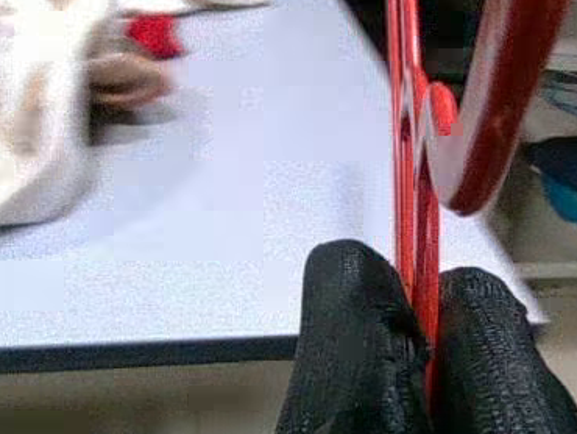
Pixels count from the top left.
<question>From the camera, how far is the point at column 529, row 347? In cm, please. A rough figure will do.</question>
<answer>7cm</answer>
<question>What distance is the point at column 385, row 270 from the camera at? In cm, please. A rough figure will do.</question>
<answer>8cm</answer>
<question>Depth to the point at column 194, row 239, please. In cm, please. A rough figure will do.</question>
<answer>33cm</answer>
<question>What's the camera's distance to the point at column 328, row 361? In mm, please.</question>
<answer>66mm</answer>
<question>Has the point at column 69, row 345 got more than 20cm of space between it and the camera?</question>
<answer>yes</answer>
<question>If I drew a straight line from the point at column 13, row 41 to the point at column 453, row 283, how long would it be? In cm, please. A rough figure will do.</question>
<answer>33cm</answer>
